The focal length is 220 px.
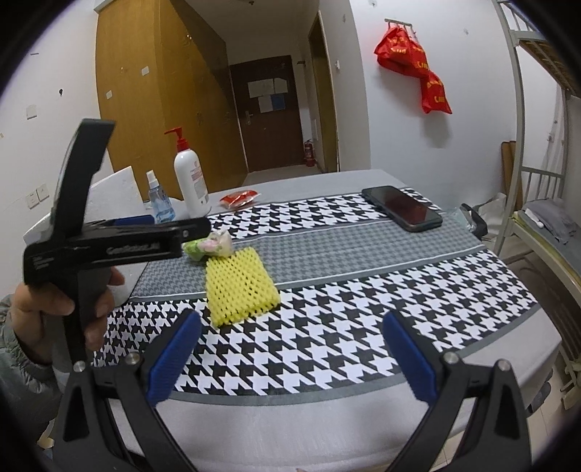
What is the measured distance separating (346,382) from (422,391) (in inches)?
3.72

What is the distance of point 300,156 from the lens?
3.732 meters

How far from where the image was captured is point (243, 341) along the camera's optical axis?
0.186 metres

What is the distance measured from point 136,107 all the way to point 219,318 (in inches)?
65.26

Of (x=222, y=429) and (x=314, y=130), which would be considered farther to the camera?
(x=314, y=130)

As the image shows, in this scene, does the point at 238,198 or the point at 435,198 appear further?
the point at 435,198

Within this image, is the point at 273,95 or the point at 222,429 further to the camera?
the point at 273,95

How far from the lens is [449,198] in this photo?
4.509ft

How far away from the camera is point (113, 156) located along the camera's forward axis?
3.912 ft

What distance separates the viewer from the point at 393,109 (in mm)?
1060

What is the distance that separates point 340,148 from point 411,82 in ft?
3.246

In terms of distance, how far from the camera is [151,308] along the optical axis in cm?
23.3

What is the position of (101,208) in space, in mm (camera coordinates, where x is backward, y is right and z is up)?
(-214, -254, 51)

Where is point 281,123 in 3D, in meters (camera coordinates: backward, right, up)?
(-3.393, -0.168, 2.122)

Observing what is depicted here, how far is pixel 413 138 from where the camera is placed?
1154mm

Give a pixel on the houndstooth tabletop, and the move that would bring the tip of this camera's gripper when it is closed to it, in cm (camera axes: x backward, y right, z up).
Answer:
(363, 326), offset (-5.3, 6.3, -3.4)

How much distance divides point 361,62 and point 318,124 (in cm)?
185.3

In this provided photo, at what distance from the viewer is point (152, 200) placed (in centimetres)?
43.7
